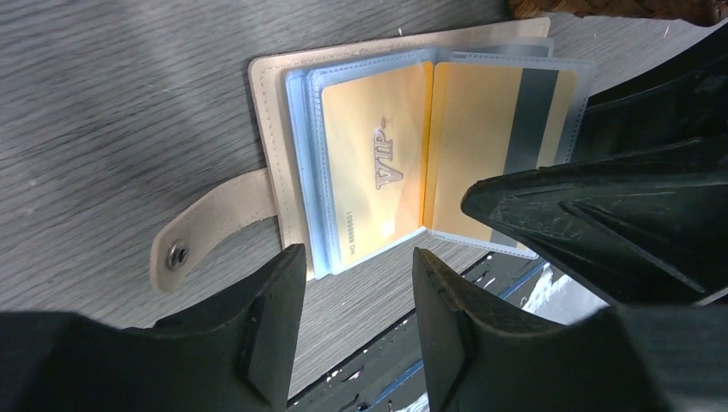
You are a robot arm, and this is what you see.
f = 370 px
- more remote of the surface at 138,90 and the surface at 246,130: surface at 246,130
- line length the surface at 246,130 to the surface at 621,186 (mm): 126
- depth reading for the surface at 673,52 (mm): 299
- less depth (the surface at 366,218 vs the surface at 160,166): surface at 160,166
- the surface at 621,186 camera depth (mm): 114
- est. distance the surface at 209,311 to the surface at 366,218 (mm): 100
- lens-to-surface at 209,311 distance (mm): 82
